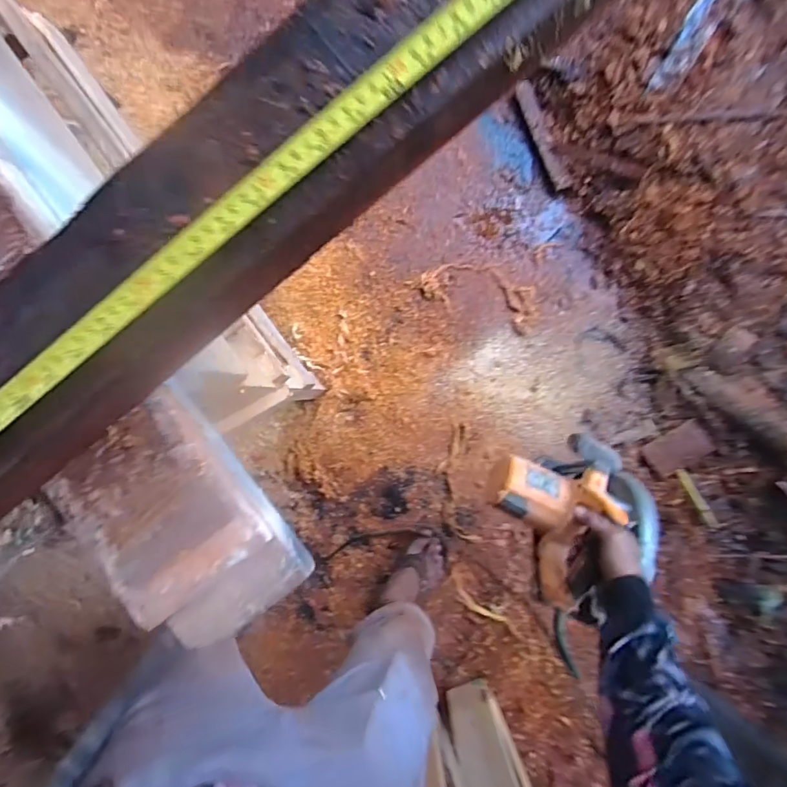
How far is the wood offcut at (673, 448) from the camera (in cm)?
109.3
